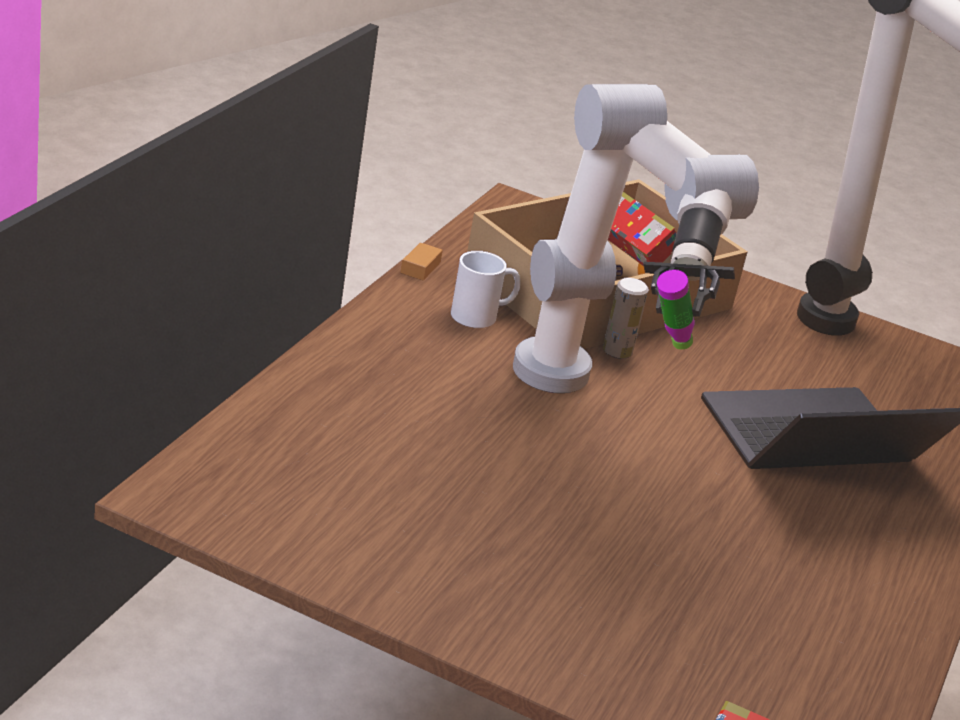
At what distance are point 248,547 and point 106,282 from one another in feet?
2.214

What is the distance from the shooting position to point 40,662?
3.020 meters

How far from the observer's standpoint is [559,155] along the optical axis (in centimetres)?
533.9

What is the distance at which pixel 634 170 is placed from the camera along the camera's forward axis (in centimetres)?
533.3

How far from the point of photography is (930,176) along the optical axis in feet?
18.617

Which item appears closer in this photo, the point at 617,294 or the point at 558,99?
the point at 617,294

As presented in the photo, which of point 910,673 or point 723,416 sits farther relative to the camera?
point 723,416

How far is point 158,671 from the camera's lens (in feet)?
10.199

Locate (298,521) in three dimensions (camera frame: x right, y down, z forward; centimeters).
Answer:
(-25.5, 22.7, 235.4)

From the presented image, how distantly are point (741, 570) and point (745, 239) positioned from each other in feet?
8.969

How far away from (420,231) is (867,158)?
202.0cm

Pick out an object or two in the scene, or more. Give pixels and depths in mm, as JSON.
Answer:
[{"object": "mug", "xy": [481, 289], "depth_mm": 2843}, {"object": "can", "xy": [625, 318], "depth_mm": 2824}]

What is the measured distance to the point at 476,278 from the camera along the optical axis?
2833 millimetres

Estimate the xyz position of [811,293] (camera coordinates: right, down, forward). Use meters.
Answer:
(0.604, -0.121, 3.054)

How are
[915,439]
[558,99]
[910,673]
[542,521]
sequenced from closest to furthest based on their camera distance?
[910,673] < [542,521] < [915,439] < [558,99]

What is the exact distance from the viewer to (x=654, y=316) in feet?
9.692

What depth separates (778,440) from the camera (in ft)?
8.375

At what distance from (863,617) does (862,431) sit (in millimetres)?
329
